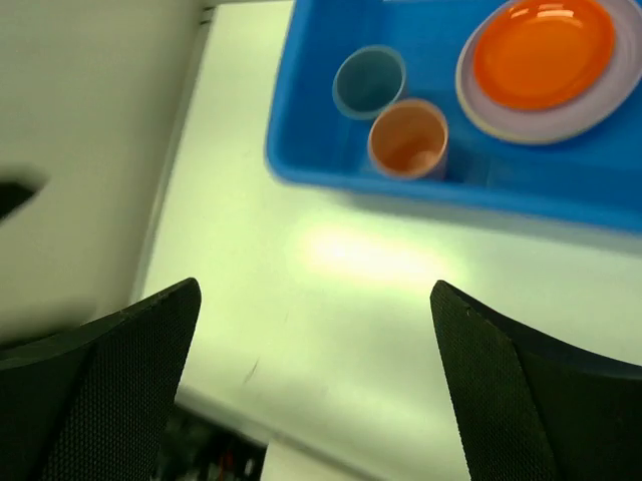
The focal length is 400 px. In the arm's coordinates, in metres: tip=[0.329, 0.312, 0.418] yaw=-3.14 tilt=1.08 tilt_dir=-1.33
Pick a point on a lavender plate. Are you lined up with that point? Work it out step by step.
Lavender plate: pixel (552, 125)
Spot straight below the gripper: (450, 297)
Error right in the picture ≈ 0.129 m
Error up in the picture ≈ 0.202 m
Picture right, in the arm's axes = (cos(yaw), sin(yaw)) = (cos(-3.14), sin(-3.14)) = (-1.000, -0.002)
Picture up, in the arm's axes = (-sin(yaw), cos(yaw)) = (0.002, -1.000)
Move = error right × picture right + error up × picture up = 0.129 × (-1.000, -0.002) + 0.202 × (0.002, -1.000) = (-0.129, -0.202) m
Goal = tip + move = (0.329, 0.312) + (-0.129, -0.202) = (0.200, 0.110) m
Length of the move = √((-0.129)² + (-0.202)²) = 0.240 m
Lined up (within 0.02 m)? 0.240 ≥ 0.02, so no
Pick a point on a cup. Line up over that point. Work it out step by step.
Cup: pixel (368, 84)
Spot straight below the gripper: (450, 297)
Error right in the picture ≈ -0.084 m
Error up in the picture ≈ 0.276 m
Picture right, in the arm's axes = (cos(yaw), sin(yaw)) = (cos(-3.14), sin(-3.14)) = (-1.000, -0.002)
Picture up, in the arm's axes = (-sin(yaw), cos(yaw)) = (0.002, -1.000)
Move = error right × picture right + error up × picture up = -0.084 × (-1.000, -0.002) + 0.276 × (0.002, -1.000) = (0.085, -0.276) m
Goal = tip + move = (0.329, 0.312) + (0.085, -0.276) = (0.414, 0.036) m
Length of the move = √(0.085² + (-0.276)²) = 0.289 m
Lined up before moving (within 0.02 m)? 0.289 ≥ 0.02, so no
